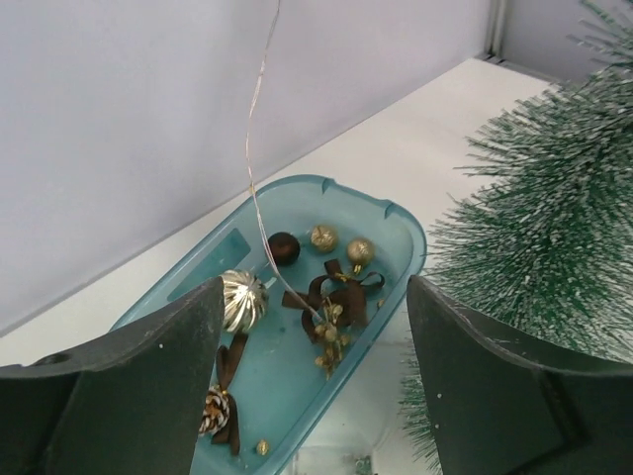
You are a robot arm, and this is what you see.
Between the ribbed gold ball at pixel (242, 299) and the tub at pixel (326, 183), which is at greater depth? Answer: tub
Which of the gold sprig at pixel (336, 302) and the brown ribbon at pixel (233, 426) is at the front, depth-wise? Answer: brown ribbon
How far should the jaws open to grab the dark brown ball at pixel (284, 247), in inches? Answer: 1.5
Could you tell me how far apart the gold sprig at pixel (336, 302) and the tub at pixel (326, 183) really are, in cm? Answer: 15.9
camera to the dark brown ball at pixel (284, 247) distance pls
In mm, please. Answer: 515
